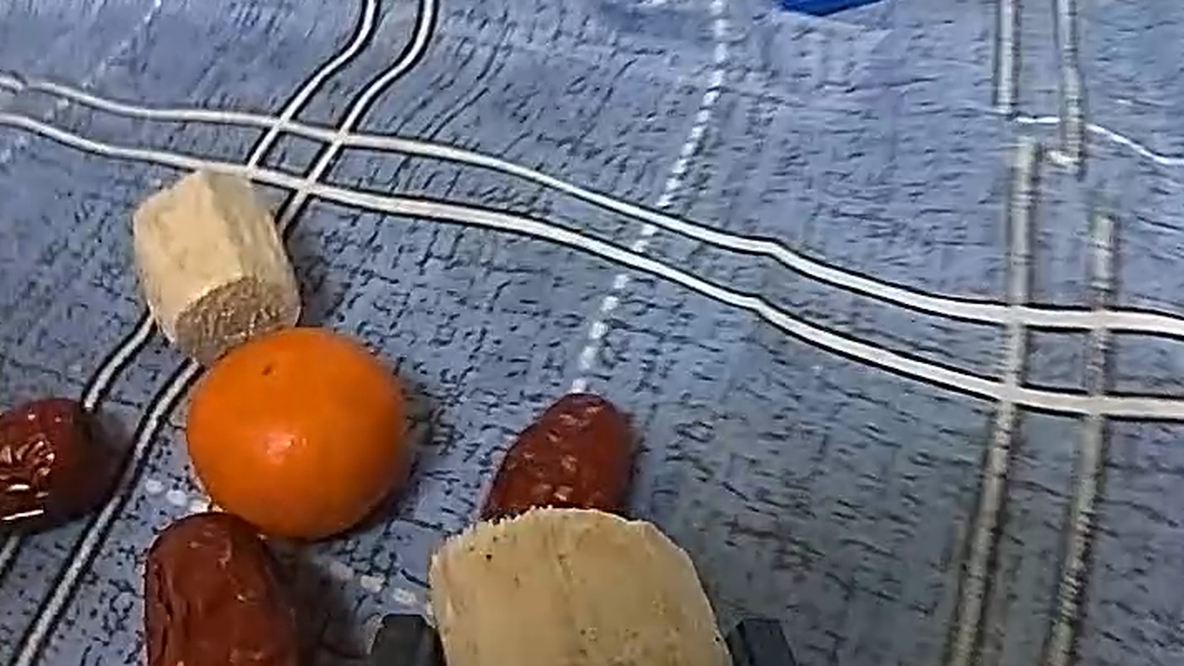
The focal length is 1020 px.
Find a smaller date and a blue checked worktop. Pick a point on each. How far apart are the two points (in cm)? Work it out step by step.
Smaller date: at (572, 455), depth ≈ 14.4 cm
Blue checked worktop: at (920, 430), depth ≈ 15.6 cm
Difference in the image plane ≈ 5.6 cm
Depth difference = 15.6 − 14.4 = 1.2 cm
Straight-line distance = √(difference in the image plane² + depth difference²) = √(5.6² + 1.2²) = 5.7 cm
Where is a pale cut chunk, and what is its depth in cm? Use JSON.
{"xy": [580, 638], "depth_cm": 10.1}
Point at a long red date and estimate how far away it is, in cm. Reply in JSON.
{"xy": [218, 658], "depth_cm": 12.1}
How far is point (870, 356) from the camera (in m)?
0.165
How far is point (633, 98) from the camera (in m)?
0.209
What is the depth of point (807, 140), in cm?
19.8
